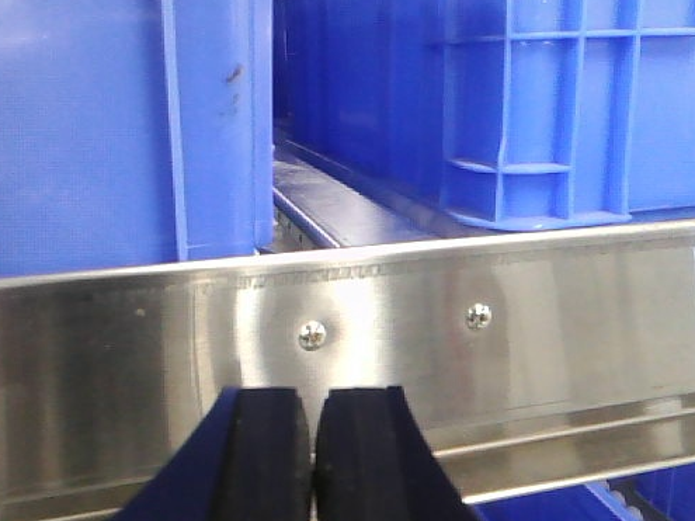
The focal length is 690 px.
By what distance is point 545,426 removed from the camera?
0.28 m

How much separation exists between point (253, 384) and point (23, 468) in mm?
74

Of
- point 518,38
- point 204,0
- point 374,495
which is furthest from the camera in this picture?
point 518,38

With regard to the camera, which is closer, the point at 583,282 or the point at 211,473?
the point at 211,473

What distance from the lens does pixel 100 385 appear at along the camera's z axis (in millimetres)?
215

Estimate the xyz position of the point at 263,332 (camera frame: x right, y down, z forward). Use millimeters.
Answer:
(-28, 24, 230)

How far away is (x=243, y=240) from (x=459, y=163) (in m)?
0.13

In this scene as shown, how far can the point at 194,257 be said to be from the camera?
9.22 inches

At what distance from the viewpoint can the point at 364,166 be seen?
470mm

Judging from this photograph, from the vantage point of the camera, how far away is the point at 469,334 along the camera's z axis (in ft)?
0.85

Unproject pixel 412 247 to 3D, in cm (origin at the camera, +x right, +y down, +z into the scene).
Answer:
(2.2, -0.4, 23.7)

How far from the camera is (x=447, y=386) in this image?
0.852ft

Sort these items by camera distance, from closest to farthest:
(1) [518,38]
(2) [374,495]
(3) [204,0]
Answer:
(2) [374,495]
(3) [204,0]
(1) [518,38]

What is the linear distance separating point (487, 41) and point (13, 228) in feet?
0.65

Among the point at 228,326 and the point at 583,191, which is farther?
the point at 583,191

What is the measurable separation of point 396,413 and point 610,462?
22.1 cm

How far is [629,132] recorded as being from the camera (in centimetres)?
32.8

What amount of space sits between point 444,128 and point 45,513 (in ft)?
0.79

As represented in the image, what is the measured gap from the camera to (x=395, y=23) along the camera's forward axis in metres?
0.38

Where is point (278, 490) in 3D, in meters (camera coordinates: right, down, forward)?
(-0.008, 0.028, 0.086)

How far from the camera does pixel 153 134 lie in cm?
22.1

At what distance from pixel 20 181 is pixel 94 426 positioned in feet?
0.26

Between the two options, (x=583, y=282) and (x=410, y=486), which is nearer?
(x=410, y=486)
